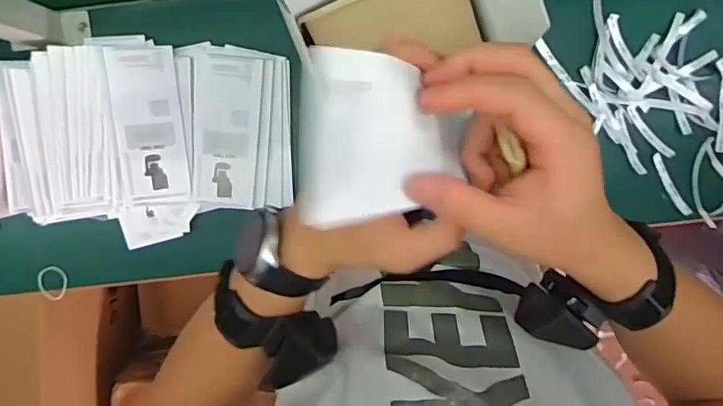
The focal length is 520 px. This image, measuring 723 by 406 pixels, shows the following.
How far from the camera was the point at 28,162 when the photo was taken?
0.62m

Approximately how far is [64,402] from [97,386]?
12.1 centimetres

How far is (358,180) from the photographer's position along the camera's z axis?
0.23 m

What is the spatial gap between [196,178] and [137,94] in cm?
11.9

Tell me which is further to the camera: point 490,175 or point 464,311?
point 464,311

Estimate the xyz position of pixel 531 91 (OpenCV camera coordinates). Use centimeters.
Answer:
(8.0, -5.2, 24.5)

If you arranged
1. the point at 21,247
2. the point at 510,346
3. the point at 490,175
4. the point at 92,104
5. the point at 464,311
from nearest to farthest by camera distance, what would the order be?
the point at 490,175 < the point at 510,346 < the point at 464,311 < the point at 92,104 < the point at 21,247

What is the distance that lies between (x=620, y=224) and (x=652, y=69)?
16.73 inches

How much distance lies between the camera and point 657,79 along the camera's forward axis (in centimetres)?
63.6

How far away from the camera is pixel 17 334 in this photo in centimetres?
90.0

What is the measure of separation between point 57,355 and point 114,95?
596 millimetres

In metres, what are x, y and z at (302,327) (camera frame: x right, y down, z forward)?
(-0.040, 0.084, 0.351)

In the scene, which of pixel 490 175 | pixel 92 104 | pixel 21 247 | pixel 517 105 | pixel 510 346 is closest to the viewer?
pixel 517 105

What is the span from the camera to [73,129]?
2.008 ft

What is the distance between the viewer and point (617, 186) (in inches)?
26.36

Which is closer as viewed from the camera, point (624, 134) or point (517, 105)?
point (517, 105)

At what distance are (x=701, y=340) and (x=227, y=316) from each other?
328mm

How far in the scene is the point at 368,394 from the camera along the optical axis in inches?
12.94

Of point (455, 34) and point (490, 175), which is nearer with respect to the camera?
point (490, 175)

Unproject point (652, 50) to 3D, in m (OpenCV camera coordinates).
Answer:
(0.355, -0.185, 0.632)

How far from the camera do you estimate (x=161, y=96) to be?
0.62m

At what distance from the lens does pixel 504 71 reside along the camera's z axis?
264 millimetres

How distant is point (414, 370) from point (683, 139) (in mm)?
516
